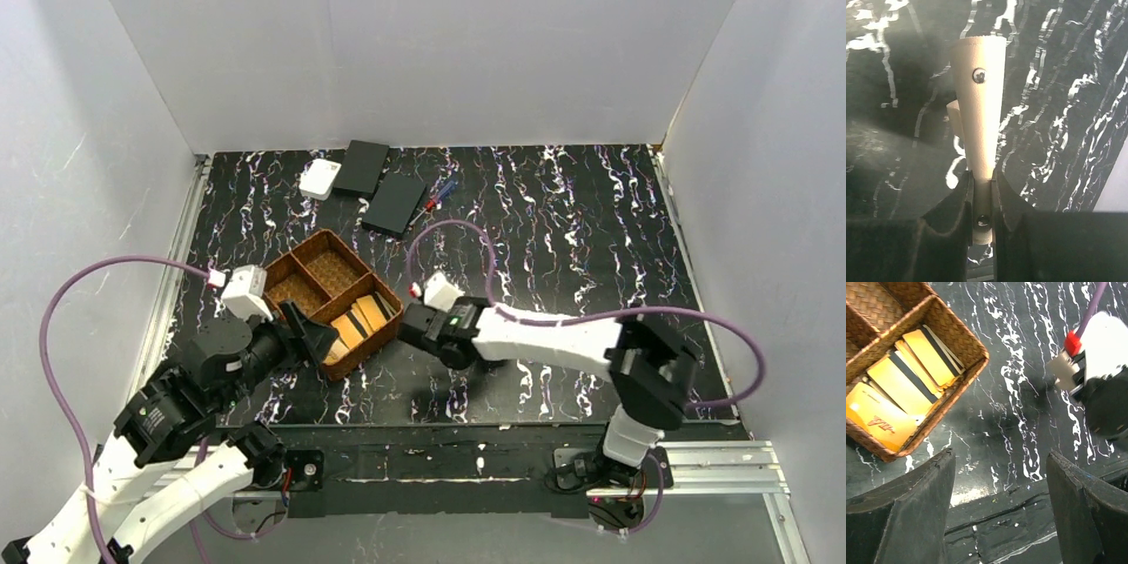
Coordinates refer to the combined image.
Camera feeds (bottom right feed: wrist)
### How far in front of the tool tip does the thin orange-gold plastic credit cards at [900, 382] sit along the gripper's pointing direction, ignoring sideways offset? A rough figure will do.
183 mm from the fingertips.

### what depth is the brown woven tray at [971, 345] at
A rough figure will do.
359 mm from the camera.

### How far should the hand move laterally to line up with the thin orange-gold plastic credit cards at [900, 382]? A rough figure will do.
Approximately 138 mm to the left.

### Horizontal alignment with the brown woven tray at [971, 345] requires moving which way, left or right?
Left.

